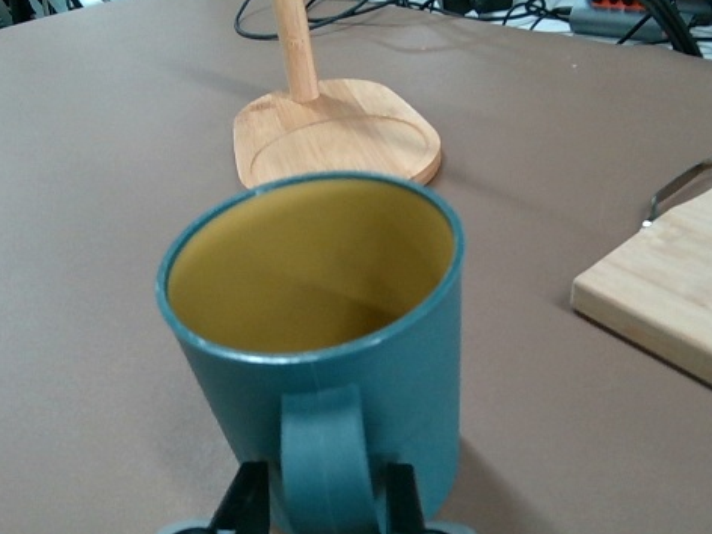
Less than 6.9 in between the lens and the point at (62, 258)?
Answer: nope
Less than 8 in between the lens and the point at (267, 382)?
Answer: yep
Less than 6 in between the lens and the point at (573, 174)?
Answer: nope
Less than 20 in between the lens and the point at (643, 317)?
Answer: yep
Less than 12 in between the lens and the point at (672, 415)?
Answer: yep
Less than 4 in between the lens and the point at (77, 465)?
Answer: nope
